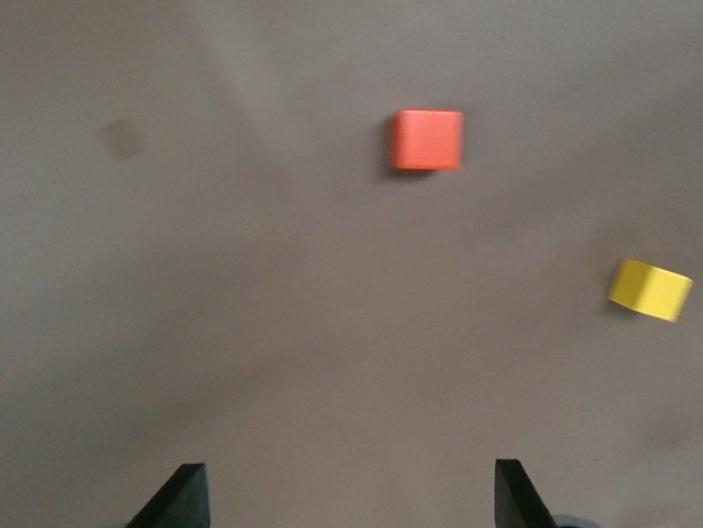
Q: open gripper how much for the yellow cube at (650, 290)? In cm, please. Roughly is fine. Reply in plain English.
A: In reality, the yellow cube at (650, 290) is 5 cm wide.
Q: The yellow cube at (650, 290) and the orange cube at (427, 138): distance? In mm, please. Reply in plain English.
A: The actual distance between the yellow cube at (650, 290) and the orange cube at (427, 138) is close to 282 mm.
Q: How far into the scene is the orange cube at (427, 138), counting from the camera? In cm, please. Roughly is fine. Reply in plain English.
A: The distance between the lens and the orange cube at (427, 138) is 42 cm.
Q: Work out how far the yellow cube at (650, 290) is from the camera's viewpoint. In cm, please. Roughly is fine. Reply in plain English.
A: Seen from the camera, the yellow cube at (650, 290) lies at a depth of 50 cm.
